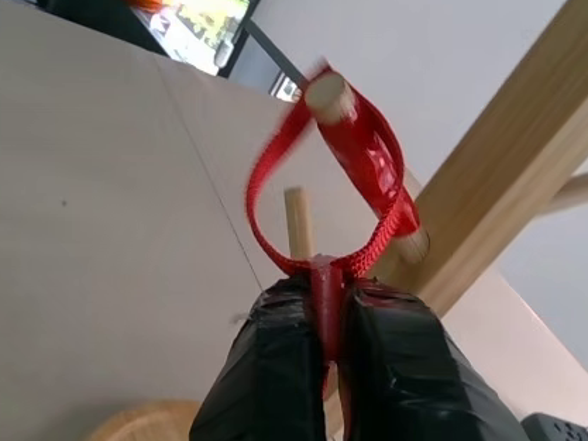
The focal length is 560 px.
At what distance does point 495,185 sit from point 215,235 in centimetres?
28.4

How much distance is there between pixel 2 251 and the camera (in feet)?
0.912

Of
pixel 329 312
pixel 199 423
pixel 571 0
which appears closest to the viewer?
pixel 199 423

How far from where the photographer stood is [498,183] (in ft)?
0.419

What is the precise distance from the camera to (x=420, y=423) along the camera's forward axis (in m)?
0.060

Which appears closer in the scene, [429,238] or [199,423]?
[199,423]

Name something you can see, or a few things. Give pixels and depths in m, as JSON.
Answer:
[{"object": "red keychain", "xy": [363, 168], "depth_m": 0.093}]

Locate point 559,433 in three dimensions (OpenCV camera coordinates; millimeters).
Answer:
(204, 164, 428)

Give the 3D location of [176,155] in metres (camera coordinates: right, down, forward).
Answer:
(-0.097, -0.053, 0.458)

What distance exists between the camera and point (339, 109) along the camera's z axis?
86 mm

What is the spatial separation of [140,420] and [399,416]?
0.196 m

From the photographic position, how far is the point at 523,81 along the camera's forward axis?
0.130m

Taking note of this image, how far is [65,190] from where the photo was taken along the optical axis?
1.124 feet

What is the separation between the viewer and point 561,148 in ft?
0.405

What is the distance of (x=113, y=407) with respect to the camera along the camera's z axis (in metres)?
0.241

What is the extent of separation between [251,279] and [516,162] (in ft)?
0.874

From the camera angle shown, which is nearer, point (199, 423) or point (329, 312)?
point (199, 423)

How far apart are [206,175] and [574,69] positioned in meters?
0.359
